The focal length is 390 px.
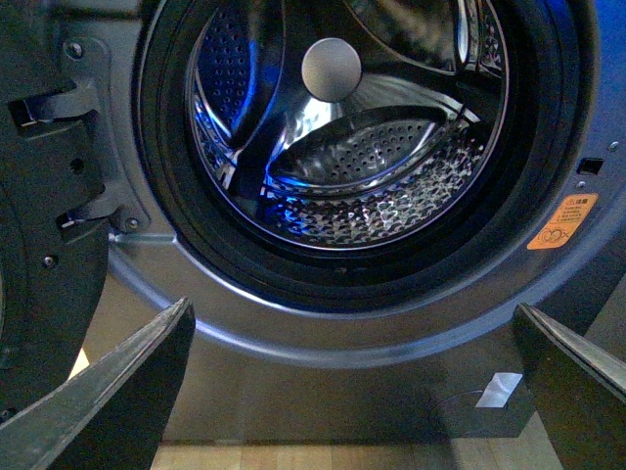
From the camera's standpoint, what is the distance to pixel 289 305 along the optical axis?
1.457 ft

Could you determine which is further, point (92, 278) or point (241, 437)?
point (241, 437)

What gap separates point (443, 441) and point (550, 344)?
620mm

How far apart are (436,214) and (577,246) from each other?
14.7 centimetres

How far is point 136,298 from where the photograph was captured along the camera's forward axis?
1.351 ft

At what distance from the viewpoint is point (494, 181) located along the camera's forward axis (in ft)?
1.317

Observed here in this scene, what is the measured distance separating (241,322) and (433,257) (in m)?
0.235

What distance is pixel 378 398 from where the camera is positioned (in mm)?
525

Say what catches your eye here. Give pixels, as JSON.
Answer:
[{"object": "drum", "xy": [392, 176]}]

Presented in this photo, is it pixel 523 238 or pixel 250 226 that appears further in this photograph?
pixel 250 226

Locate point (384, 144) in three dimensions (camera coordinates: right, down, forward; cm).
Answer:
(13.3, -17.7, 71.9)

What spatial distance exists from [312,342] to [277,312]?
0.064 metres

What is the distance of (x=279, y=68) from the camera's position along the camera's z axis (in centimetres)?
70.8

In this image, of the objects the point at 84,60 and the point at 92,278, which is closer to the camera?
the point at 84,60

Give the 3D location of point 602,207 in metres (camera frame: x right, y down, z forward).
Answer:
(0.274, -0.032, 0.366)

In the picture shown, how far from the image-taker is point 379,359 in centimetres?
48.3

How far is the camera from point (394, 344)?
0.477m

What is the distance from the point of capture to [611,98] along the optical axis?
310 mm
